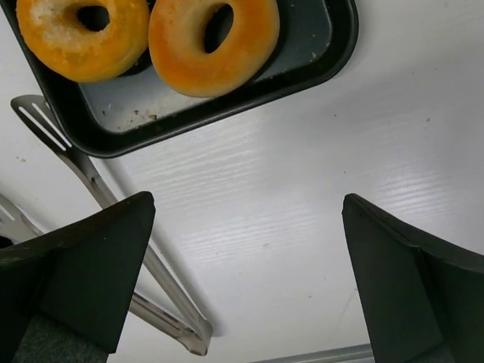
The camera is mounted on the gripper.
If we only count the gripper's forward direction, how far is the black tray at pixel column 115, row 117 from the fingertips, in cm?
12.3 centimeters
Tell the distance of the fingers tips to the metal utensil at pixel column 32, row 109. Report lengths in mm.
246 millimeters
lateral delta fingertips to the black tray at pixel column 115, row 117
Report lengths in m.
left by 0.117 meters
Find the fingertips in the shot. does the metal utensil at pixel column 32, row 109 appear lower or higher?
higher
